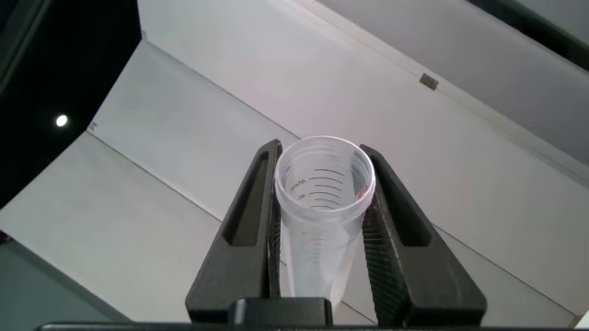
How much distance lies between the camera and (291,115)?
1020 millimetres

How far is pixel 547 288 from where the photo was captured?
0.952 meters

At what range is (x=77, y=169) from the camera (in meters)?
1.202

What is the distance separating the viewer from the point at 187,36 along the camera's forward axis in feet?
3.356

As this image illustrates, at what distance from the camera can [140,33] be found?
114.9cm

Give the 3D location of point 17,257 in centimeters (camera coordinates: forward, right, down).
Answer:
(150.1, -138.1, 47.7)

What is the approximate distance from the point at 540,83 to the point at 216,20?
3.156 feet

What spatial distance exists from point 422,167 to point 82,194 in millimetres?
1274

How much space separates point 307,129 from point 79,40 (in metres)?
1.813

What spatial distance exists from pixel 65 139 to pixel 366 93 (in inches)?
89.75

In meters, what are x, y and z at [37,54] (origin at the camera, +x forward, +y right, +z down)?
(1.835, -1.569, -0.685)

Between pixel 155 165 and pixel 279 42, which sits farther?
pixel 155 165

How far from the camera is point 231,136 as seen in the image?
1.144 metres

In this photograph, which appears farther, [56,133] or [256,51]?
[56,133]

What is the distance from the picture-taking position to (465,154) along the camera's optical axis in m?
0.793

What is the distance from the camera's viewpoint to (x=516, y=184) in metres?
0.778

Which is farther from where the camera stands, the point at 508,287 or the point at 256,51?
the point at 508,287
